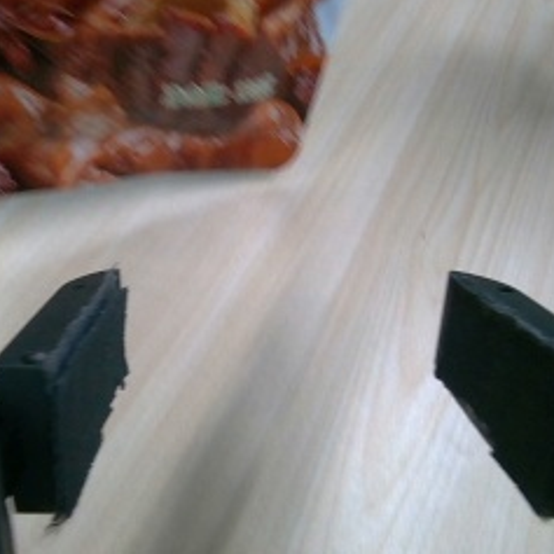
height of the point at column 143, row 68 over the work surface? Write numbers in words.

Two inches.

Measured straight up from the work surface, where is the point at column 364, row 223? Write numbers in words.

Zero inches.

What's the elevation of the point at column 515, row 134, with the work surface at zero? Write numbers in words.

Zero inches.

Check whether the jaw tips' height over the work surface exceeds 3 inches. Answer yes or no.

No.

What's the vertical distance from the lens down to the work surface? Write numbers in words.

Six inches.

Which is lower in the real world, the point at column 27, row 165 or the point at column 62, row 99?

The point at column 27, row 165.

